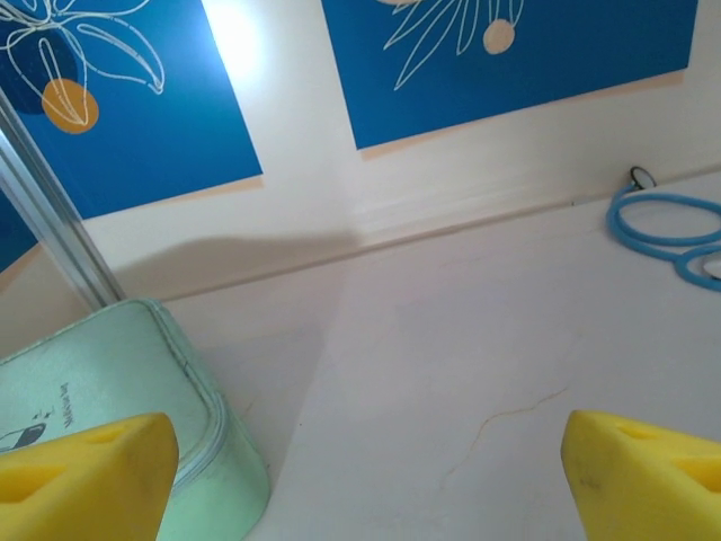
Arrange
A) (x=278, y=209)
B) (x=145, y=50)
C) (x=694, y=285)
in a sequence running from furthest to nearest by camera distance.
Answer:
(x=278, y=209) > (x=145, y=50) > (x=694, y=285)

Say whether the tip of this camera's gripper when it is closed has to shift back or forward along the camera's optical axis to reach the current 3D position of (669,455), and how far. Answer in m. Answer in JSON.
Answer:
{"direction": "back", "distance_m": 0.023}

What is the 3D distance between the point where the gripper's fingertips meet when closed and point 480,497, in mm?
239

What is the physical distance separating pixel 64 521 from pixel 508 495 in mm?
285

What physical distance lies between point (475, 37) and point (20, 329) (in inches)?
24.07

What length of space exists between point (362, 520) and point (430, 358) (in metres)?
0.154

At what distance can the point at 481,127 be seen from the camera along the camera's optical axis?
55.5cm

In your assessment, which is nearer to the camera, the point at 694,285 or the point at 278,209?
the point at 694,285

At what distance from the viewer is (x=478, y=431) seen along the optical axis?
1.084ft

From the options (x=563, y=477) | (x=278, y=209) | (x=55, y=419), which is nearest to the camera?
(x=563, y=477)

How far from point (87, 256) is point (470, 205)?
1.719 ft

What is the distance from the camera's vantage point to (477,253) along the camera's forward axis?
0.534 metres

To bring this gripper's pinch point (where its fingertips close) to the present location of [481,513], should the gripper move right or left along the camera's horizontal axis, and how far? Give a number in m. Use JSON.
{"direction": "right", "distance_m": 0.075}

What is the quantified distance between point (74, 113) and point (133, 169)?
0.085m

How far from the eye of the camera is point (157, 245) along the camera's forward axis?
609 millimetres

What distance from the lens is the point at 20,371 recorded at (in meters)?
0.373

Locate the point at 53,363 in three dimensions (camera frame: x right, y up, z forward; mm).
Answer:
(-260, -79, 371)

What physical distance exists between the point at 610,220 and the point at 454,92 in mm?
237

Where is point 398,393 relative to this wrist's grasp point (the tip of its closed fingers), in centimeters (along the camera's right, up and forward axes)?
(3.0, -7.1, 28.5)

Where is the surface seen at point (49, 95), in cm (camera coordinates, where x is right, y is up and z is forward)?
(-35.7, 20.0, 50.1)

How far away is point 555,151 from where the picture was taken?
1.893ft

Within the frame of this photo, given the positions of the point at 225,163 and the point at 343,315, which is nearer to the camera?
the point at 343,315

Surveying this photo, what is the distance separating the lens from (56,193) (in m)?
0.553

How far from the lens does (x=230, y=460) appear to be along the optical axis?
0.279m

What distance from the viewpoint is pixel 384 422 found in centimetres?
35.8

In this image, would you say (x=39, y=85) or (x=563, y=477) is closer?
(x=563, y=477)

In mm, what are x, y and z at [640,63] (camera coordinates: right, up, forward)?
(336, 248, 528)
